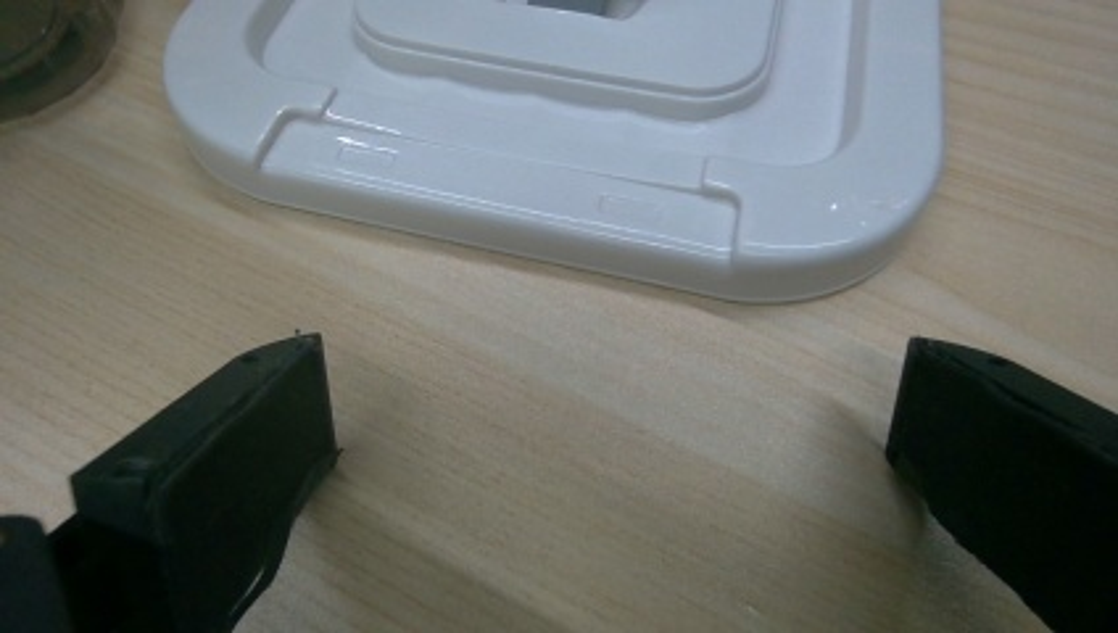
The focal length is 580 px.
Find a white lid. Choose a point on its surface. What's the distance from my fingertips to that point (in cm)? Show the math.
Where the fingertips would meet: pixel (603, 349), depth ≈ 11.2 cm
White lid: pixel (568, 199), depth ≈ 10.9 cm
Forward = object depth - fingertip depth = 10.9 - 11.2 = -0.3 cm
Right of the fingertips ≈ -0.7 cm
Down from the fingertips ≈ -2.9 cm
Straight-line distance = √(forward² + right² + down²) = √((-0.3)² + (-0.7)² + (-2.9)²) = 3.0 cm
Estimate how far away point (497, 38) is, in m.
0.127
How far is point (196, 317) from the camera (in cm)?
11.0
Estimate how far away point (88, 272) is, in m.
0.114
